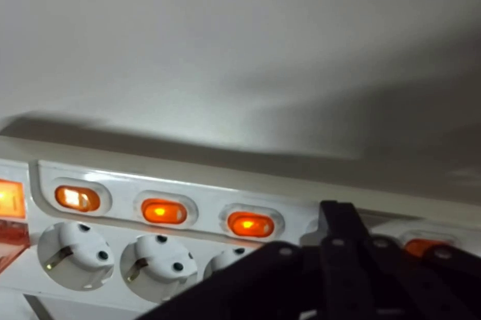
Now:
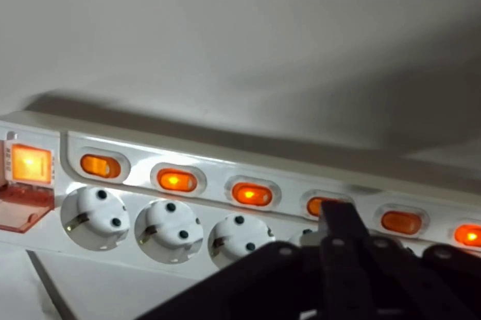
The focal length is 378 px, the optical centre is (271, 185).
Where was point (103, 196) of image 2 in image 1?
[86, 228]
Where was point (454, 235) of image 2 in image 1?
out of view
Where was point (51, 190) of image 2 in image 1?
[26, 225]
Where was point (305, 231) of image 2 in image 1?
hidden
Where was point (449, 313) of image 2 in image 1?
on the gripper
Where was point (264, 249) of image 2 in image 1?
on the gripper
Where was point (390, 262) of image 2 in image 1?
on the gripper
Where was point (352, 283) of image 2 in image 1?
on the gripper
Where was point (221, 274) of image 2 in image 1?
on the gripper
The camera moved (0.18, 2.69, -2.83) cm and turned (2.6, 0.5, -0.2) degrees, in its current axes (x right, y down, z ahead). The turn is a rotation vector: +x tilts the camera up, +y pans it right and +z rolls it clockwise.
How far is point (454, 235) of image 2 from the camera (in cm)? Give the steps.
In image 1: out of view, so can't triangulate
Depth ≈ 20.7 cm
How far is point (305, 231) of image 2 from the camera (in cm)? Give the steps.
In image 1: hidden, so can't triangulate
Depth ≈ 20.8 cm
